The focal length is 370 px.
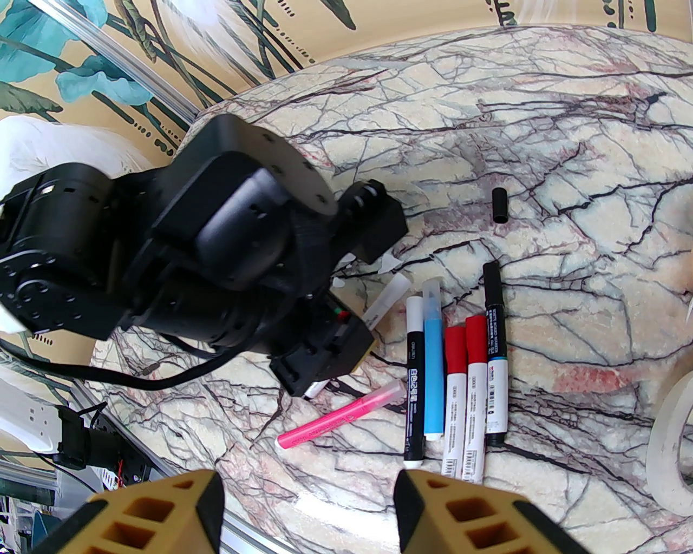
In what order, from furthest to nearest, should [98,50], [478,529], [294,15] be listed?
1. [98,50]
2. [294,15]
3. [478,529]

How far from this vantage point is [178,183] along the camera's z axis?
13.8cm

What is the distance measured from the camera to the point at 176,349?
480 millimetres

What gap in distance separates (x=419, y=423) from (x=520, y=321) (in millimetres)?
113

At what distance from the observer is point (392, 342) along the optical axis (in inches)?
12.24

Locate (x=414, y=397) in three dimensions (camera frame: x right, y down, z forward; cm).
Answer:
(7.9, 9.1, 26.4)

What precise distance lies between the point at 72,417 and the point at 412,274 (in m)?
0.474

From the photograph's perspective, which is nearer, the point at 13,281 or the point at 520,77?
the point at 13,281

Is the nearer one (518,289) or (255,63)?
(518,289)

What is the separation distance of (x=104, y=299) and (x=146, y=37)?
0.792 metres

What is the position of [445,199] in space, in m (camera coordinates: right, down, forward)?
(0.131, -0.080, 0.335)

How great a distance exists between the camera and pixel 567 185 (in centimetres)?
26.3

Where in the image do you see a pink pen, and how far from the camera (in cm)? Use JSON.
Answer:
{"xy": [340, 419], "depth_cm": 29.5}

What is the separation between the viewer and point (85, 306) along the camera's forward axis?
5.24 inches

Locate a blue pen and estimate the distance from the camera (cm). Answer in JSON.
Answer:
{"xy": [433, 362], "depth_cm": 26.9}

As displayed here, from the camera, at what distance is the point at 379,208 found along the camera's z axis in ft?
0.788

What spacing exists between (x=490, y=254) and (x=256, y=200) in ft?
0.754

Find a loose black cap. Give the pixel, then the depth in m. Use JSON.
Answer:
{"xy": [501, 204], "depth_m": 0.286}

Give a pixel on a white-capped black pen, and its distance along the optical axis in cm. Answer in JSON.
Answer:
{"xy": [414, 377], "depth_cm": 27.1}

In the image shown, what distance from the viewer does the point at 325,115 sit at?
50.3cm

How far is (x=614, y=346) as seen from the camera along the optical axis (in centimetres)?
19.5
